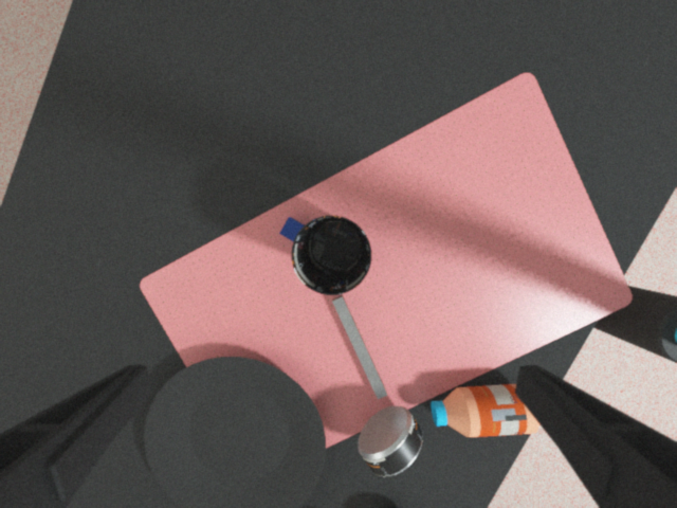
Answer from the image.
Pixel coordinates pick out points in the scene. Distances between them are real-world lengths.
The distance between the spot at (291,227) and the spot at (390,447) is 30.2 cm.
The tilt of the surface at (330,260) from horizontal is 0 deg.
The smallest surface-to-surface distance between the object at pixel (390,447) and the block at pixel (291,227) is 27.0 cm.
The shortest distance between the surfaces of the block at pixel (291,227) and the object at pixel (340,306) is 9.4 cm.
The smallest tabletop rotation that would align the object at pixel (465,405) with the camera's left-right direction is 5 deg.
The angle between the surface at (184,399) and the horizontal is 21 deg.
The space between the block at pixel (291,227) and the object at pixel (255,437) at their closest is 17.1 cm.
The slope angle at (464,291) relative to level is 0 deg.
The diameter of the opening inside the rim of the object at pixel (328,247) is 7.7 cm.
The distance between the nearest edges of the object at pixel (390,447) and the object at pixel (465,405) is 2.1 cm.
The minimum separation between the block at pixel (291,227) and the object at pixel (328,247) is 1.2 cm.
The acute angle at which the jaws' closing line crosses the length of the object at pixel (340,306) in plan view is 65 deg.
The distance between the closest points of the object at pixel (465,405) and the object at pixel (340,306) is 6.1 cm.
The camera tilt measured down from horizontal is 84 deg.
